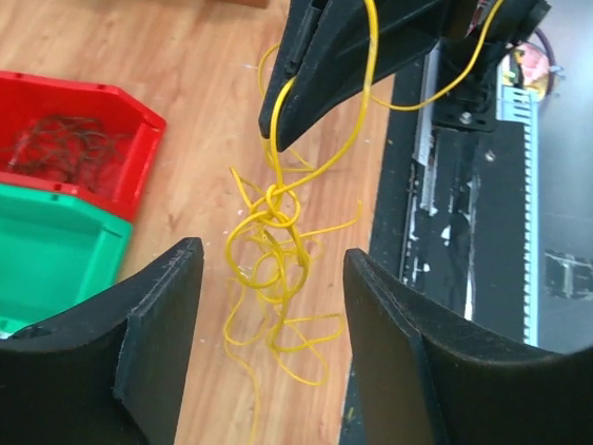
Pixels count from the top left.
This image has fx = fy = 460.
<question>The red plastic bin seen at (x=13, y=149) is the goal: which vertical direction on screen gets the green plastic bin seen at (x=6, y=252) there?
[a] up
[b] down</question>
<answer>[a]</answer>
<question>So, is the red plastic bin seen at (x=13, y=149) currently left of my fingers?
[a] Yes
[b] No</question>
<answer>[a]</answer>
<question>is the robot hand on the right or left of the green plastic bin seen at (x=6, y=252) in this shot?
[a] right
[b] left</question>
<answer>[a]</answer>
